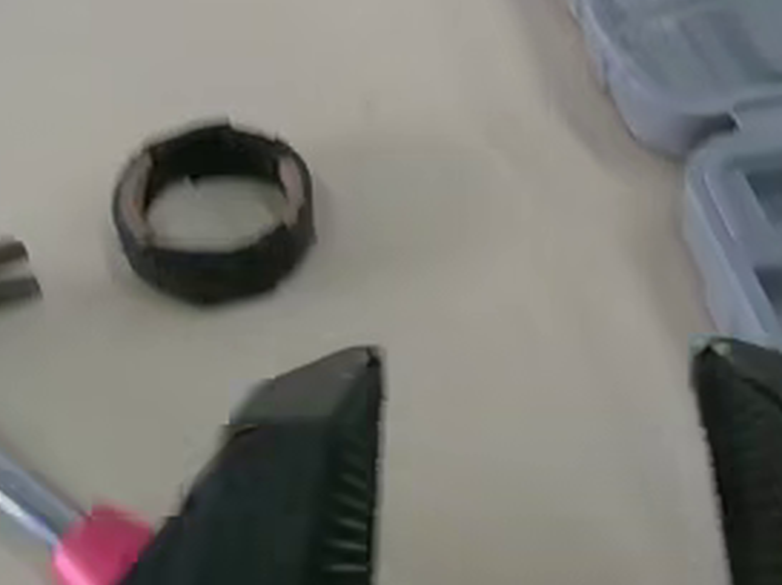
1. Quick one: is the black tape roll at (213, 150) under 6 centimeters wide?
1: Yes
2: No
1: Yes
2. Estimate the distance between the camera and the black tape roll at (213, 150).
1: 57.3 centimeters
2: 38.4 centimeters
3: 25.8 centimeters
4: 85.3 centimeters
3: 25.8 centimeters
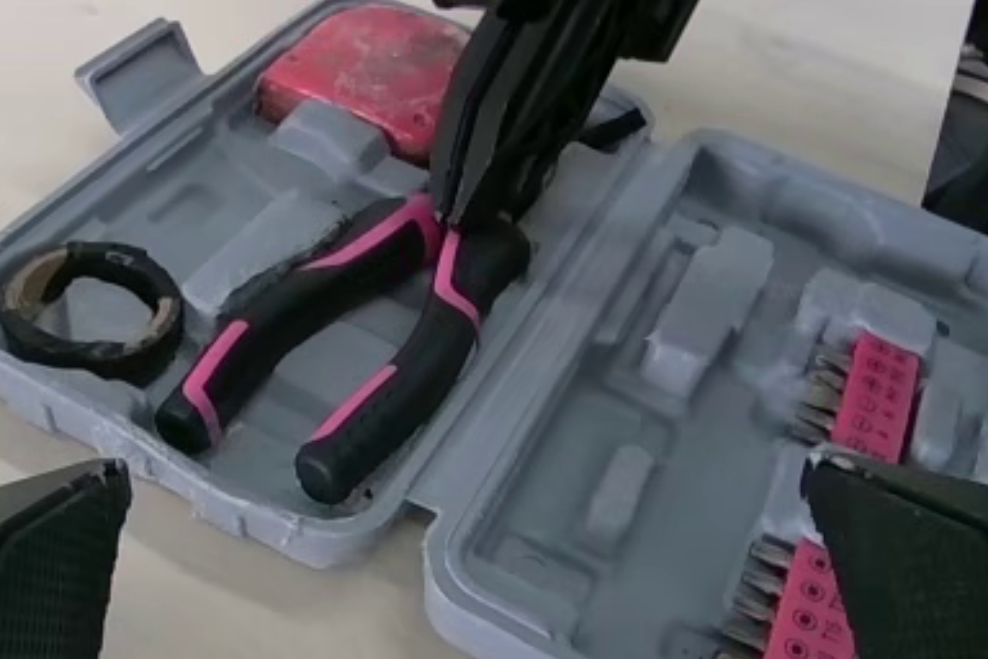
3. Estimate the distance between the camera and the tool case.
1: 11.9 centimeters
2: 23.5 centimeters
2: 23.5 centimeters
